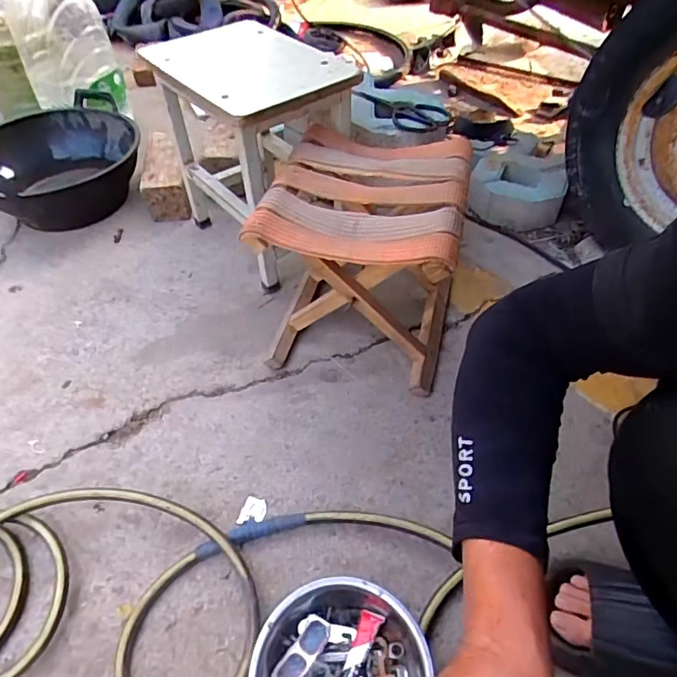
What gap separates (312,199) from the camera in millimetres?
706

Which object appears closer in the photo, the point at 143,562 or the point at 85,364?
the point at 143,562

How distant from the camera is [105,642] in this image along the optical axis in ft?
1.969

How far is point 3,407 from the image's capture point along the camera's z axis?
802 mm

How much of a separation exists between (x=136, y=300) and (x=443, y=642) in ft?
2.480

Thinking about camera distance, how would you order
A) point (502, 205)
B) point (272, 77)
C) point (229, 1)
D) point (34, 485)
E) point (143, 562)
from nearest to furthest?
1. point (143, 562)
2. point (34, 485)
3. point (272, 77)
4. point (502, 205)
5. point (229, 1)

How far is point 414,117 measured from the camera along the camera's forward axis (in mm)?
952

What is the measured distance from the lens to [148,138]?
3.588ft

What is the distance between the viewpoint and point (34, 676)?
0.572 meters

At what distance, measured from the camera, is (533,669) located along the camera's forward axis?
0.762 ft

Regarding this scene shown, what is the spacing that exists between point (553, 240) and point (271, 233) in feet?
2.264

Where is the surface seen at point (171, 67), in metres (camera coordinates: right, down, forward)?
(-0.272, -0.442, 0.822)

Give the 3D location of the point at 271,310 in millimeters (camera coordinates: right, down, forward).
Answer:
(-125, -52, 939)

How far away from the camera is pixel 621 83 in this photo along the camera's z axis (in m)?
0.831

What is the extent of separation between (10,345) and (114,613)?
50.9 cm

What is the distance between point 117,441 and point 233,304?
31.7 cm

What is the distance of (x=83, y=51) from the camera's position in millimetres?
1176

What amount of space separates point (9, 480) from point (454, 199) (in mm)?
744

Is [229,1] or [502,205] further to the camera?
[229,1]

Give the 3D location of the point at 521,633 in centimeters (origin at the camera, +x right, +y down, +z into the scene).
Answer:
(8.7, 14.1, 24.2)

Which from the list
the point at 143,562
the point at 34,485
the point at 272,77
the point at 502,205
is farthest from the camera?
the point at 502,205

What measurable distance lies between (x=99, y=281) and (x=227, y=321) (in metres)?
0.279

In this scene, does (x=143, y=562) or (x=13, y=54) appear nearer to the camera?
(x=143, y=562)
